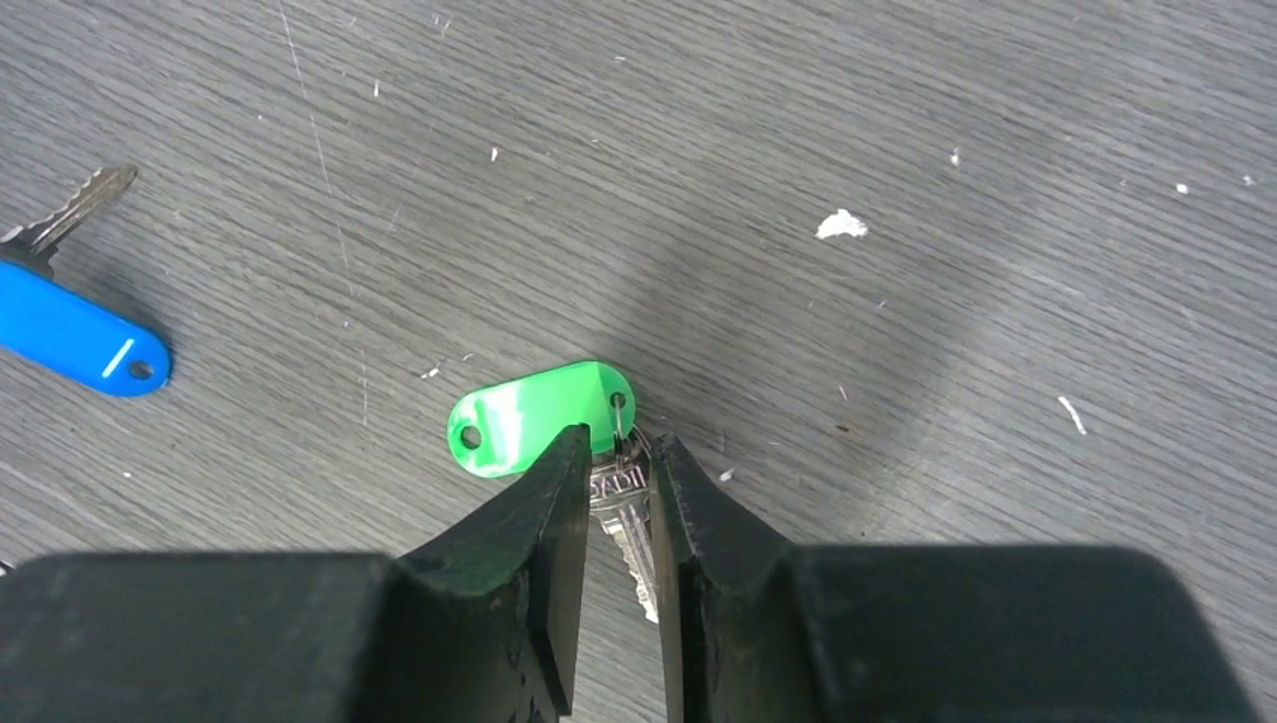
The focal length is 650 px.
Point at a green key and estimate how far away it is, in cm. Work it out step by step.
Location: (508, 420)
Edges: (447, 440), (633, 398)
Size in pixels = √((633 - 447)² + (440 - 398)²) = 191 px
Physical size ≈ 4.8 cm
Depth = focal length · physical size / size in pixels = 650 · 4.8 / 191 = 16.3 cm
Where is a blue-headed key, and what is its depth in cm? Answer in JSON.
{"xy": [59, 330], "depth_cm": 15.8}
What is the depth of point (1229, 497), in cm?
13.7
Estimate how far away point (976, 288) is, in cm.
14.1
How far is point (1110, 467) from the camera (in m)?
0.141
